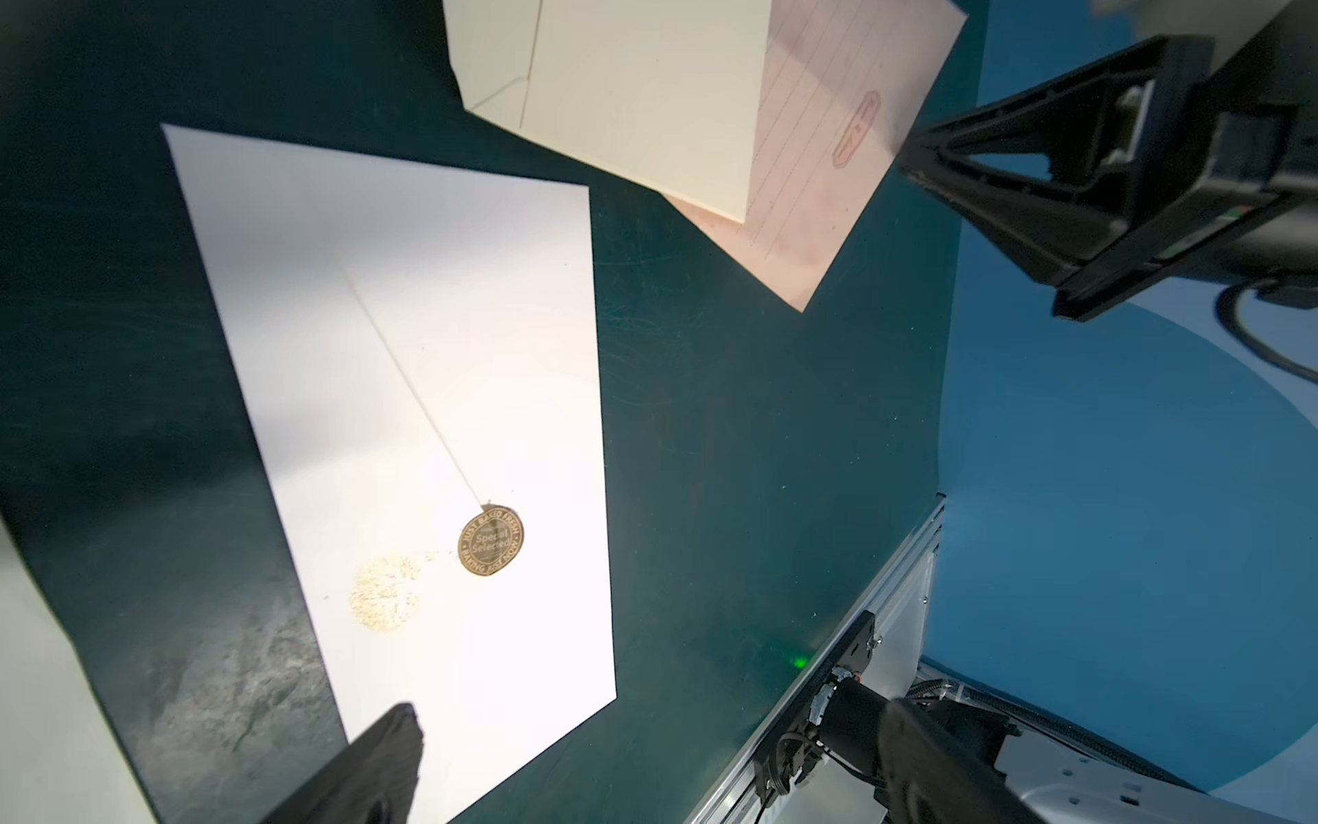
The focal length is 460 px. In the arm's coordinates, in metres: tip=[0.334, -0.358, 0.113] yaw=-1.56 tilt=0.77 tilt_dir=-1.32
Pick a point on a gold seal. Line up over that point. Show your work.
Gold seal: pixel (491, 533)
Where the gripper would land: (465, 536)
Error right in the picture ≈ 0.010 m
Error up in the picture ≈ -0.003 m
Picture right, in the arm's axes = (cos(yaw), sin(yaw)) = (cos(-1.56), sin(-1.56)) = (0.011, -1.000)
Picture up, in the arm's axes = (-sin(yaw), cos(yaw)) = (1.000, 0.011)
Move = error right × picture right + error up × picture up = 0.010 × (0.011, -1.000) + (-0.003) × (1.000, 0.011) = (-0.003, -0.010) m
New position = tip + move = (0.334, -0.358) + (-0.003, -0.010) = (0.331, -0.368) m
Length of the move = √((-0.003)² + (-0.010)²) = 0.010 m
Lined up before the move (within 0.02 m)? 0.010 < 0.02, so yes
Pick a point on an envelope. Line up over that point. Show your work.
Envelope: pixel (405, 287)
Where the gripper would land: (465, 536)
Error right in the picture ≈ -0.008 m
Error up in the picture ≈ 0.078 m
Picture right, in the arm's axes = (cos(yaw), sin(yaw)) = (cos(-1.56), sin(-1.56)) = (0.011, -1.000)
Picture up, in the arm's axes = (-sin(yaw), cos(yaw)) = (1.000, 0.011)
Move = error right × picture right + error up × picture up = -0.008 × (0.011, -1.000) + 0.078 × (1.000, 0.011) = (0.078, 0.009) m
New position = tip + move = (0.334, -0.358) + (0.078, 0.009) = (0.412, -0.349) m
Length of the move = √(0.078² + 0.009²) = 0.079 m
Lined up before the move (within 0.02 m)? 0.079 ≥ 0.02, so no
